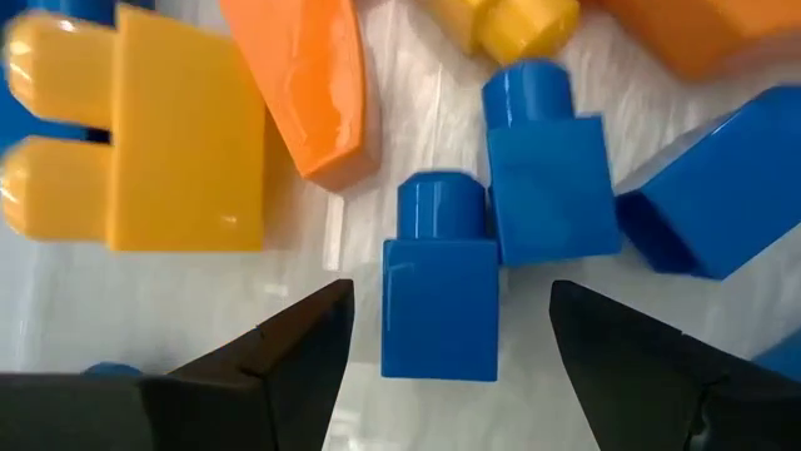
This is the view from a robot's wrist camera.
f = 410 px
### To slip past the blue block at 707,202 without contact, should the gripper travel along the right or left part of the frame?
Left.

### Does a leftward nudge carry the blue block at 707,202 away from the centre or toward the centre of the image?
Toward the centre.

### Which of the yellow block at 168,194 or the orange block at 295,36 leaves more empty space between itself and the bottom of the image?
The orange block.

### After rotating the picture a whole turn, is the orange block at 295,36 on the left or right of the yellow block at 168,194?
Right.

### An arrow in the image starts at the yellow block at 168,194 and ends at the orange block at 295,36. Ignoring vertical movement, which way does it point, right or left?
Right.

